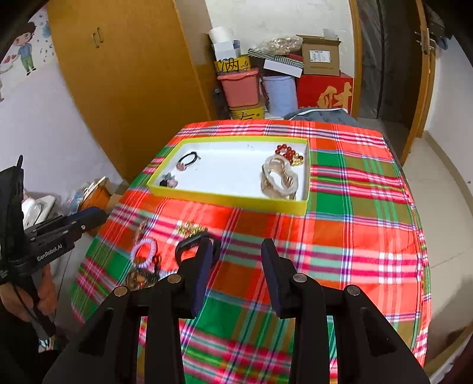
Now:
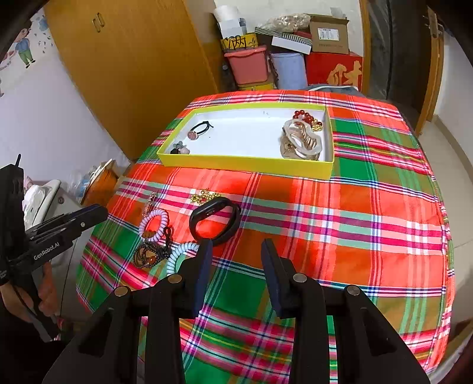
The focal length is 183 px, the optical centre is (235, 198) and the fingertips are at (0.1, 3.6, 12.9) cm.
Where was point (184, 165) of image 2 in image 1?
[172, 196]
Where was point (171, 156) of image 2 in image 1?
[159, 189]
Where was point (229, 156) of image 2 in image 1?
[212, 194]
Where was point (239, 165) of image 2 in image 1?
[222, 200]
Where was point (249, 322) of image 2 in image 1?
[226, 342]
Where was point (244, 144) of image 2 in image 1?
[227, 179]
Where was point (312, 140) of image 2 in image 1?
[290, 178]
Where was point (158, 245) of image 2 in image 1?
[148, 271]
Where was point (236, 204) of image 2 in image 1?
[216, 239]
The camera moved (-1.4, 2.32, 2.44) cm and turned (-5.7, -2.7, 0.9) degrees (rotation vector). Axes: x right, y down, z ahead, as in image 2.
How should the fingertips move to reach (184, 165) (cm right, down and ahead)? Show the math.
In image 1: (172, 196)
Lens distortion: too large to triangulate
Depth by eye ~ 29.3 cm
Right of the camera ~ -8.6 cm
Down from the camera ~ -5.6 cm
From the fingertips = (right, down, depth) - fingertips = (-8.6, -5.6, 29.3) - (0.1, 3.6, 12.9) = (-8.7, -9.2, 16.4) cm
Between the fingers? no
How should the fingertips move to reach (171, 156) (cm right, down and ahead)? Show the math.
In image 1: (159, 189)
Lens distortion: too large to triangulate
Depth by eye ~ 28.2 cm
Right of the camera ~ -10.6 cm
Down from the camera ~ -6.9 cm
From the fingertips = (right, down, depth) - fingertips = (-10.6, -6.9, 28.2) - (0.1, 3.6, 12.9) = (-10.7, -10.5, 15.3) cm
Between the fingers? no
